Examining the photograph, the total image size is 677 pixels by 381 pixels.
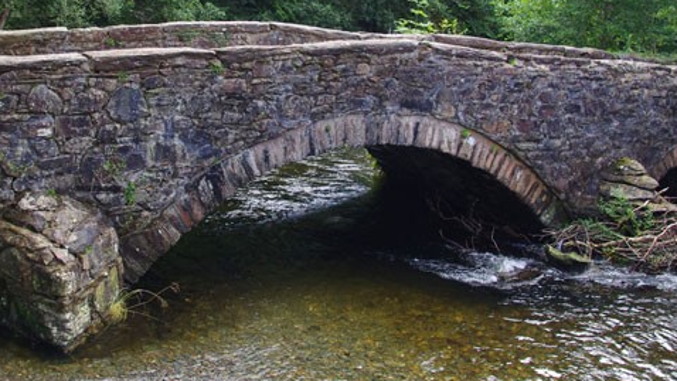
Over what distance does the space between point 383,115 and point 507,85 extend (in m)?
2.12

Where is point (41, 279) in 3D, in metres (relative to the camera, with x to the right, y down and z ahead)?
(-2.82, 0.85, 6.34)

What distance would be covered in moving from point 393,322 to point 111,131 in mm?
3838

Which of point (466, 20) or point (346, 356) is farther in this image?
point (466, 20)

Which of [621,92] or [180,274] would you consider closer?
[180,274]

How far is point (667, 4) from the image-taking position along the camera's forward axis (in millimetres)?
16874

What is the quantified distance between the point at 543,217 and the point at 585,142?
1336 millimetres

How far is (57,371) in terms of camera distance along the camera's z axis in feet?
20.4

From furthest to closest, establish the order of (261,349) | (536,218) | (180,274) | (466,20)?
(466,20), (536,218), (180,274), (261,349)

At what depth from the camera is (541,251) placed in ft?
36.4

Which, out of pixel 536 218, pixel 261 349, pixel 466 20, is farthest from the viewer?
pixel 466 20

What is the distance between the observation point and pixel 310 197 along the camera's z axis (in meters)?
13.4

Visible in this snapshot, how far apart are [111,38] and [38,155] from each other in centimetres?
334

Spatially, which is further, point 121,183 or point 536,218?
point 536,218

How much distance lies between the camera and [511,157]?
10.3 meters

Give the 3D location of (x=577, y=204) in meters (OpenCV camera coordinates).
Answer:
(3.64, 0.20, 11.18)

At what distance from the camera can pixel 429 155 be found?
36.9 ft

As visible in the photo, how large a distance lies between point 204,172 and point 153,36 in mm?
3275

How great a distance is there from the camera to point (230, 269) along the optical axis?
9.36 metres

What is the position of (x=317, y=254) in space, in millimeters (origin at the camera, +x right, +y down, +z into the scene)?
(-322, 939, 10349)

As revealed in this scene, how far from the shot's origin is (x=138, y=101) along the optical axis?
712cm

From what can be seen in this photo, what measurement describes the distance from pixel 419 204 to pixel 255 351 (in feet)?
22.5

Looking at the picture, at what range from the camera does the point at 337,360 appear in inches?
281
